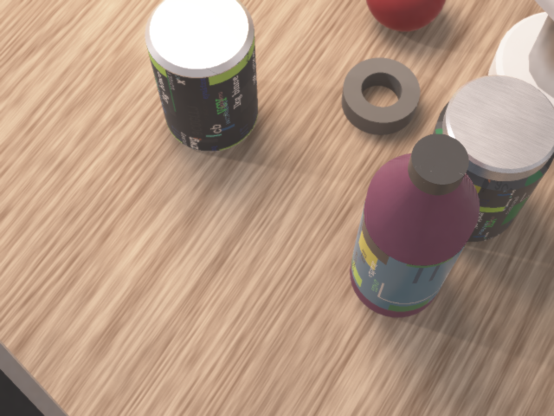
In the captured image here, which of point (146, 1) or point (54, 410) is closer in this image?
point (54, 410)

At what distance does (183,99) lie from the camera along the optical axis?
0.542m

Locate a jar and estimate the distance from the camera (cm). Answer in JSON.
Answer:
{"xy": [500, 145], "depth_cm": 48.4}

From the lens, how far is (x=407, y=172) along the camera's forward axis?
42.7 cm

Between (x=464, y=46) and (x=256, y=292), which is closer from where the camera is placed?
(x=256, y=292)

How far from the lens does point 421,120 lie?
24.48 inches

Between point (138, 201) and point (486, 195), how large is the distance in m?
0.257

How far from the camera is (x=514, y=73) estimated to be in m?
0.598

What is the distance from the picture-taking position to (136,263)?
57.2cm

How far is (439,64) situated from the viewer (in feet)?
2.112

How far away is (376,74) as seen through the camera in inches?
24.45

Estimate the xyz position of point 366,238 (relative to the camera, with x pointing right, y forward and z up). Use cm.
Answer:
(5.5, 47.6, -1.9)

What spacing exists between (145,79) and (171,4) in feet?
0.383

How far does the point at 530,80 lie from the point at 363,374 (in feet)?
0.845

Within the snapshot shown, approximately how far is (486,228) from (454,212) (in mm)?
130

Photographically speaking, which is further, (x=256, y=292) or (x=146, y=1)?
(x=146, y=1)

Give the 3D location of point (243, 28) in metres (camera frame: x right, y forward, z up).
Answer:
(-0.022, 0.525, 0.121)

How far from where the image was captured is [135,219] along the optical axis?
1.925 feet
